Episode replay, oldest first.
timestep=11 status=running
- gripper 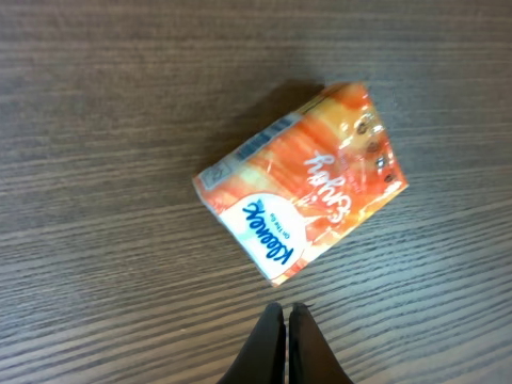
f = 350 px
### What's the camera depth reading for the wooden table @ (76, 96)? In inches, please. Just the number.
5.1

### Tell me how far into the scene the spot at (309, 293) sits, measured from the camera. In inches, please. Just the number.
7.2

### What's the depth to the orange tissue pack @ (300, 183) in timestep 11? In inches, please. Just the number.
5.1

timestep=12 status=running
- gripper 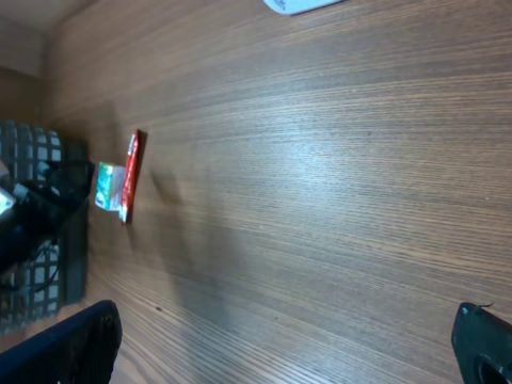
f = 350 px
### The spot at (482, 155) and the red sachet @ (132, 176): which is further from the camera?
red sachet @ (132, 176)

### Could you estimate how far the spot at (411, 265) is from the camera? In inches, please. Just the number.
10.7

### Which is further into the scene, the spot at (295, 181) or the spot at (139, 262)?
spot at (139, 262)

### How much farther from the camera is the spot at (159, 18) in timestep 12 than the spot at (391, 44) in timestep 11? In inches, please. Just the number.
15.1

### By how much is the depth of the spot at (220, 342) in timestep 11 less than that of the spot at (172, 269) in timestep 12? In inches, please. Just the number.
12.5

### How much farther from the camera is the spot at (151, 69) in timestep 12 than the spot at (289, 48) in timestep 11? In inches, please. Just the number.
15.9

